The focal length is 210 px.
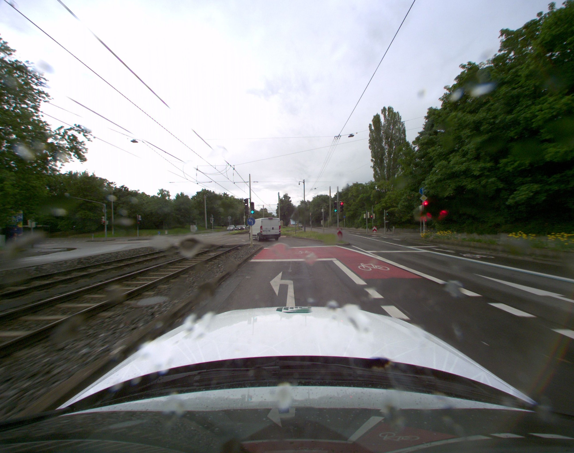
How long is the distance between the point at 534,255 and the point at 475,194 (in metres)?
8.64

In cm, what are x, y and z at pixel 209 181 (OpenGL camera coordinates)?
(-736, 387, -1939)

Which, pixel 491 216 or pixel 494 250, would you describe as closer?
pixel 494 250

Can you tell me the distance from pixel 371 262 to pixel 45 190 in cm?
2322

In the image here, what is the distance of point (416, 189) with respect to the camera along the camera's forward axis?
823 inches

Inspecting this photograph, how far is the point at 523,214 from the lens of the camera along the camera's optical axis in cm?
1290

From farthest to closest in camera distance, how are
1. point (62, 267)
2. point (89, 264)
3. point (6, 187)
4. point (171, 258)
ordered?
point (6, 187) > point (171, 258) > point (89, 264) > point (62, 267)

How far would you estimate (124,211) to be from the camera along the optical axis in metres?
46.7

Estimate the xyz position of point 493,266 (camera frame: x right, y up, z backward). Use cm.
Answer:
(687, -139, -729)

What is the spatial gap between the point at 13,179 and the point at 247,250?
52.8 ft

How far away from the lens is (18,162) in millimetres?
14566

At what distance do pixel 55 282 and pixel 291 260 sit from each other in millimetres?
7777

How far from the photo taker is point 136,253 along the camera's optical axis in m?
13.4

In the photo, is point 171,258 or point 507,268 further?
point 171,258

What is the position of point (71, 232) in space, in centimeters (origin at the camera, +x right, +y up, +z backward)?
(-4717, -162, -4623)

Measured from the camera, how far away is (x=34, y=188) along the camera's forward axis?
16127mm

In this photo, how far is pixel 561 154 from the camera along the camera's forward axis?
8.88 meters

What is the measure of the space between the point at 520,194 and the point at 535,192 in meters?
0.60

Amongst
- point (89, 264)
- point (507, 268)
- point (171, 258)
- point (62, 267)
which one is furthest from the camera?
point (171, 258)

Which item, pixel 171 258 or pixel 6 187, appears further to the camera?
pixel 6 187

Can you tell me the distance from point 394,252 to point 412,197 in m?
10.3

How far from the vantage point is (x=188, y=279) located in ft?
21.5

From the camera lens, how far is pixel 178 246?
58.4 ft
